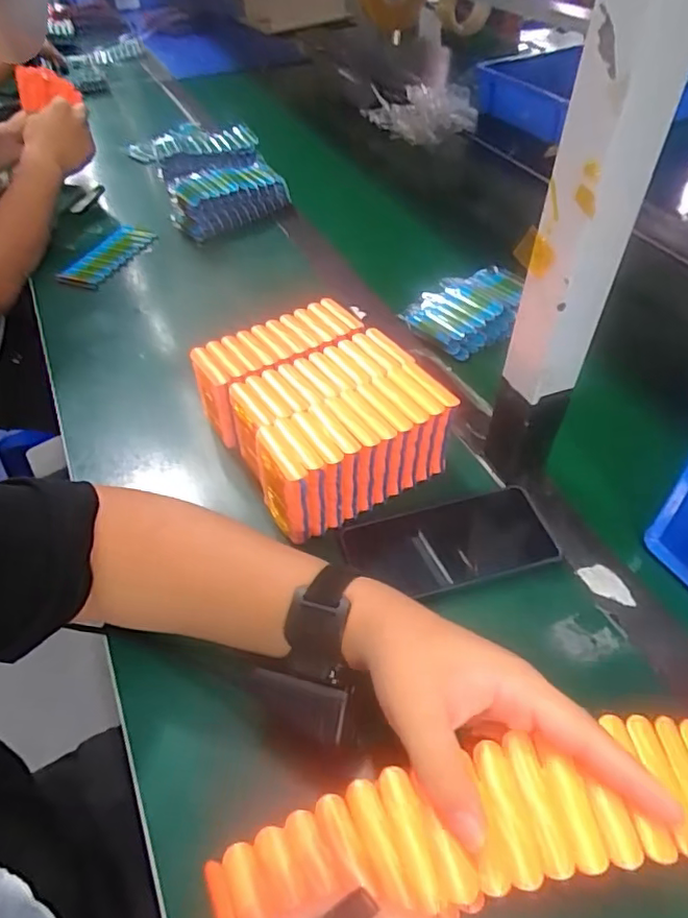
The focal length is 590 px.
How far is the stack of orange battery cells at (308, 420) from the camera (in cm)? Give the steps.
Opposite edges: (262, 498), (456, 395)
Actual span ~ 19.8 cm
Span in the image = sqrt((456 - 262)**2 + (498 - 395)**2) = 220 px
Distance = focal length * actual span / span in the image = 590 * 19.8 / 220 = 53.1 cm
